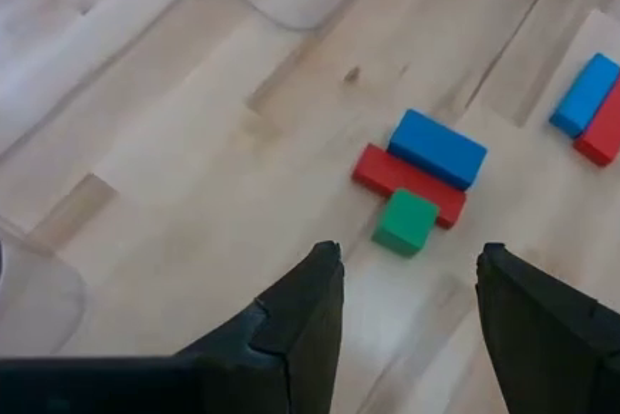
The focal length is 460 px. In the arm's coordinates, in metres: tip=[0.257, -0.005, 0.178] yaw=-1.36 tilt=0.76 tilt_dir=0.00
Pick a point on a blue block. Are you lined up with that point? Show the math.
Blue block: at (427, 142)
Going straight down, the gripper lands at: (329, 327)
Gap right in the picture ≈ 0.057 m
Gap up in the picture ≈ 0.113 m
Picture right, in the arm's axes = (cos(yaw), sin(yaw)) = (cos(-1.36), sin(-1.36)) = (0.209, -0.978)
Picture up, in the arm's axes = (-sin(yaw), cos(yaw)) = (0.978, 0.209)
Move = gap right × picture right + gap up × picture up = 0.057 × (0.209, -0.978) + 0.113 × (0.978, 0.209) = (0.122, -0.032) m
New position = tip + move = (0.257, -0.005) + (0.122, -0.032) = (0.379, -0.037) m
Length of the move = √(0.122² + (-0.032)²) = 0.126 m
Lined up (within 0.02 m)? 0.126 ≥ 0.02, so no
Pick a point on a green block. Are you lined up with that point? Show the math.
Green block: at (411, 212)
Going straight down, the gripper lands at: (329, 327)
Gap right in the picture ≈ 0.045 m
Gap up in the picture ≈ 0.065 m
Picture right, in the arm's axes = (cos(yaw), sin(yaw)) = (cos(-1.36), sin(-1.36)) = (0.209, -0.978)
Picture up, in the arm's axes = (-sin(yaw), cos(yaw)) = (0.978, 0.209)
Move = gap right × picture right + gap up × picture up = 0.045 × (0.209, -0.978) + 0.065 × (0.978, 0.209) = (0.073, -0.030) m
New position = tip + move = (0.257, -0.005) + (0.073, -0.030) = (0.330, -0.035) m
Length of the move = √(0.073² + (-0.030)²) = 0.079 m
Lined up (within 0.02 m)? 0.079 ≥ 0.02, so no
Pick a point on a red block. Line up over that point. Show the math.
Red block: at (383, 172)
Going straight down, the gripper lands at: (329, 327)
Gap right in the picture ≈ 0.031 m
Gap up in the picture ≈ 0.096 m
Picture right, in the arm's axes = (cos(yaw), sin(yaw)) = (cos(-1.36), sin(-1.36)) = (0.209, -0.978)
Picture up, in the arm's axes = (-sin(yaw), cos(yaw)) = (0.978, 0.209)
Move = gap right × picture right + gap up × picture up = 0.031 × (0.209, -0.978) + 0.096 × (0.978, 0.209) = (0.100, -0.010) m
New position = tip + move = (0.257, -0.005) + (0.100, -0.010) = (0.357, -0.015) m
Length of the move = √(0.100² + (-0.010)²) = 0.100 m
Lined up before the move (within 0.02 m)? 0.100 ≥ 0.02, so no
